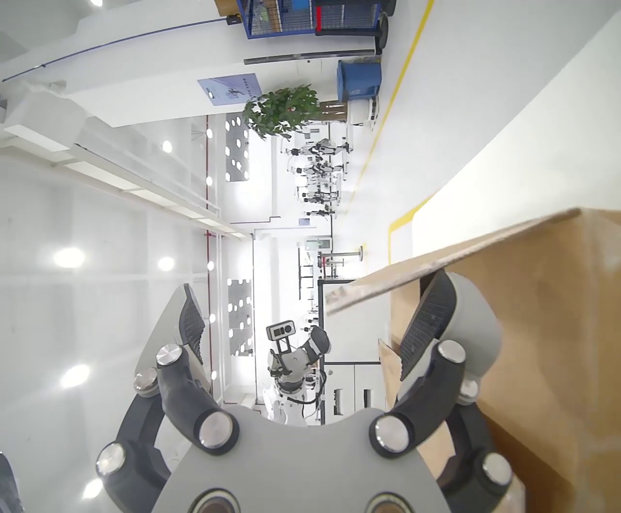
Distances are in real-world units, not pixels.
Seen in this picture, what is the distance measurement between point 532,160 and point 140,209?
580.5 cm

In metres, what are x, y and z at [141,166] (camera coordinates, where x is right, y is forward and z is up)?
(-3.124, 4.403, 1.855)

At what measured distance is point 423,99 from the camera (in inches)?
71.06

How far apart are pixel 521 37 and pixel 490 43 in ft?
0.753

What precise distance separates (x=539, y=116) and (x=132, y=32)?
410.7cm

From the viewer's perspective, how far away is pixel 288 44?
7.642 feet

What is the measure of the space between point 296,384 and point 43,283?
4.634 meters

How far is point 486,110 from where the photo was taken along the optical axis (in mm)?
1112

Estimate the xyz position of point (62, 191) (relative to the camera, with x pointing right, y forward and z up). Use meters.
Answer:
(-3.746, 3.445, 1.132)

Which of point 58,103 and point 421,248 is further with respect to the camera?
point 58,103

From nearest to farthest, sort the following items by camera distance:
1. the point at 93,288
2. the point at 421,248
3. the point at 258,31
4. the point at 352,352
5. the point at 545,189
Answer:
the point at 545,189, the point at 421,248, the point at 352,352, the point at 258,31, the point at 93,288

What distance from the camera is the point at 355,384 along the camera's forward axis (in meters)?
0.966

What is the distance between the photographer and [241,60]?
236.4 centimetres

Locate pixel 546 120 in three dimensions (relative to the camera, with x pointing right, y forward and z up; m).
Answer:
(0.297, 0.255, 0.176)

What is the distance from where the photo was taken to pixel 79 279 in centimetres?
368.5

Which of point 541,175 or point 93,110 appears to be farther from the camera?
point 93,110

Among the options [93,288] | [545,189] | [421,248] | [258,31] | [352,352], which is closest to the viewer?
[545,189]

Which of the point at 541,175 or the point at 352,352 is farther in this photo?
the point at 352,352

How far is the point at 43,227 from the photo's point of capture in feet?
10.616

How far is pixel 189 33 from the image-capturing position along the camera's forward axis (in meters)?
2.395

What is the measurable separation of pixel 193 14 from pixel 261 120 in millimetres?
1413

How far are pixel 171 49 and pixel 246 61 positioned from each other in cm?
93.4

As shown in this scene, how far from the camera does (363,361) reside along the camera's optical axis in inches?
37.90
